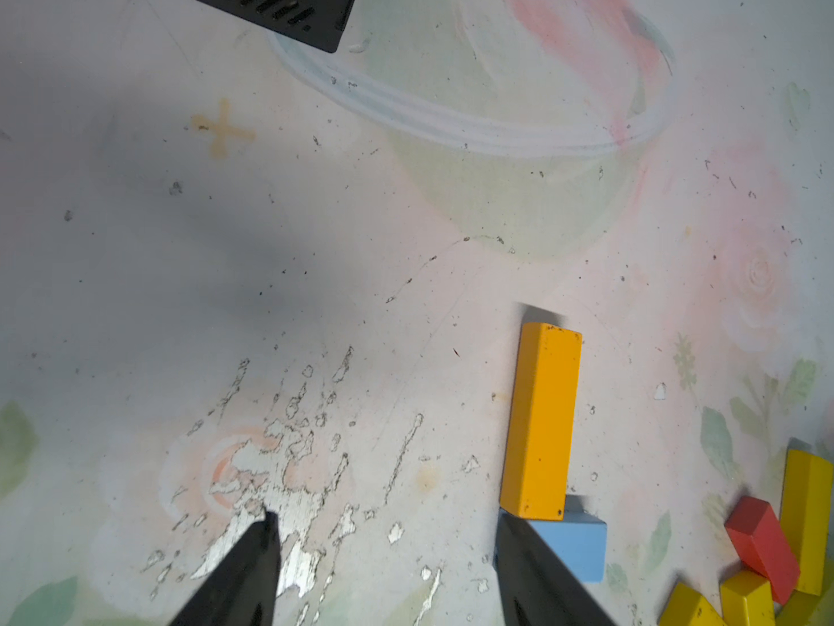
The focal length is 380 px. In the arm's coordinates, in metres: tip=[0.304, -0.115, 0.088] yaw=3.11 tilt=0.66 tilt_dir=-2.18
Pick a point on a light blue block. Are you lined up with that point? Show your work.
Light blue block: at (576, 536)
Where the gripper would land, going straight down: (321, 435)
Offset right in the image: about 0.127 m
Offset up in the image: about -0.056 m
Image right, in the arm's axes = (cos(yaw), sin(yaw)) = (cos(3.11), sin(3.11)) = (-1.000, 0.032)
Image up, in the arm's axes = (-sin(yaw), cos(yaw)) = (-0.032, -1.000)
Move = offset right * image right + offset up * image up = 0.127 * (-1.000, 0.032) + (-0.056) * (-0.032, -1.000) = (-0.125, 0.060) m
Goal = tip + move = (0.304, -0.115) + (-0.125, 0.060) = (0.179, -0.055) m
Distance to move = sqrt((-0.125)^2 + 0.060^2) = 0.139 m
Lined up (within 0.02 m)? 0.139 >= 0.02, so no
